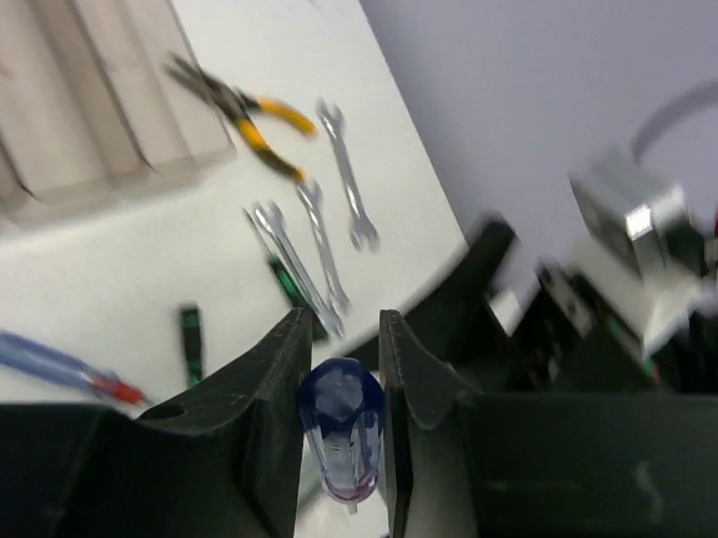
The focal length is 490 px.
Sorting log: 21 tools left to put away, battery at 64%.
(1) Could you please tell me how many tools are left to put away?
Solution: 21 tools
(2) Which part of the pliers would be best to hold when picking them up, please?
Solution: The yellow handles
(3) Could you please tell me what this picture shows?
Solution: A black gripper is above a white table with hand tools scattered across it and a divided tray in the corner.
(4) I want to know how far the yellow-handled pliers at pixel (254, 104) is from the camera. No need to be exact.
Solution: 49cm
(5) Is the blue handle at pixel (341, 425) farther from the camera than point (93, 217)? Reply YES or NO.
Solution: NO
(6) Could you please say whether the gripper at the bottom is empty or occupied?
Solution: Occupied
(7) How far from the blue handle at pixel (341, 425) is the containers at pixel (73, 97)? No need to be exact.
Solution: 39cm
